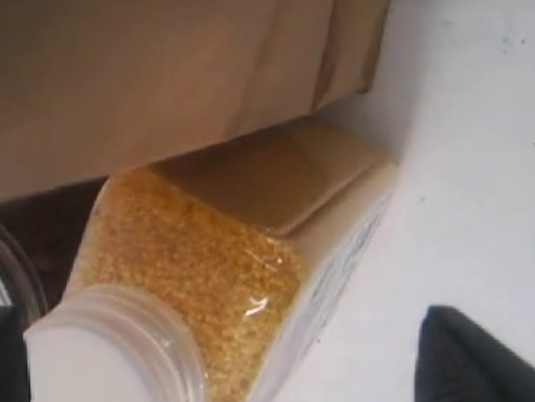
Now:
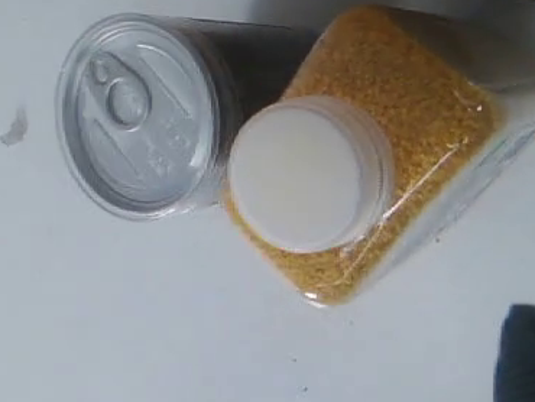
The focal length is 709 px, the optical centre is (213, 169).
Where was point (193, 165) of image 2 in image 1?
hidden
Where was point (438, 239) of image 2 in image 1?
[319, 340]
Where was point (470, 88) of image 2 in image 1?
[264, 242]
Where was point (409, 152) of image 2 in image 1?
[218, 327]
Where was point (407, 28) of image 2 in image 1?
[183, 181]
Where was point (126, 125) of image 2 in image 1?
out of view
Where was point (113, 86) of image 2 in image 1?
out of view
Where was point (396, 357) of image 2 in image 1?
out of view
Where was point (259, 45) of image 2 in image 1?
[63, 194]
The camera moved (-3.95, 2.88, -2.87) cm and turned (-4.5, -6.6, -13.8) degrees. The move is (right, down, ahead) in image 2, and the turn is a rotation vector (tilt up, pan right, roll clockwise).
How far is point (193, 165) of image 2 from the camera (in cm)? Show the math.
Same point in image 1: hidden, so can't triangulate
Depth by eye ≈ 24.5 cm
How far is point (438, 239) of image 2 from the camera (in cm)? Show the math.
Same point in image 1: (319, 340)
Lens distortion: small
Corrected for the turn = (319, 340) rotated by (4.5, 6.6, 13.8) degrees = (363, 316)
Parallax in y = 316 - 239 = 77 px
Pixels from centre = 316 - 169 = 147 px
Depth = (focal length * move down - pixels from centre * move ahead) / parallax = (709 * 2.88 - 147 * (-2.87)) / 77 = (2041.92 - (-421.89)) / 77 = 2463.81 / 77 = 32.0 cm
